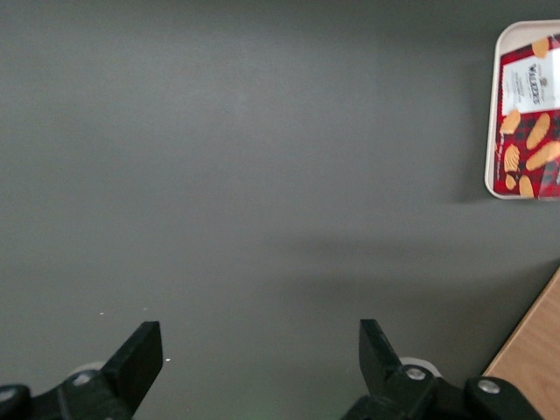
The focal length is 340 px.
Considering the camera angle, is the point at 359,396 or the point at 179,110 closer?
the point at 179,110

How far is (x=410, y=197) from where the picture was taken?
22.25 inches

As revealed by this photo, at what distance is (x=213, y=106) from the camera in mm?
545

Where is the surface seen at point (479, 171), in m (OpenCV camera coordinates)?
(0.324, -0.070, 0.554)

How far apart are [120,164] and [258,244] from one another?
10.58 inches

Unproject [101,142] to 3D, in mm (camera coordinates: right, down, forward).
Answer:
(-300, -121, 562)

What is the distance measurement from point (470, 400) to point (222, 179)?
1.674ft

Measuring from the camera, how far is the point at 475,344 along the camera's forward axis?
615 mm

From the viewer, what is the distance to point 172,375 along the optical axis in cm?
64.5

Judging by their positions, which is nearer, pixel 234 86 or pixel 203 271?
pixel 234 86

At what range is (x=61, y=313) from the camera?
2.054ft

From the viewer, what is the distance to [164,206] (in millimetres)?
581

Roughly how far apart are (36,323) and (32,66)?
455 millimetres

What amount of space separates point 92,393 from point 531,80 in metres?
0.653

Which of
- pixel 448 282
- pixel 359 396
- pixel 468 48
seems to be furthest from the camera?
pixel 359 396

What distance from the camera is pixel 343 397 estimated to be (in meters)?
0.644

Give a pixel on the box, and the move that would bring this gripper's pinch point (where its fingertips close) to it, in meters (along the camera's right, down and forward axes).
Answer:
(528, 122), offset (0.389, -0.194, 0.352)

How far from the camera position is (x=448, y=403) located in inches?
3.83
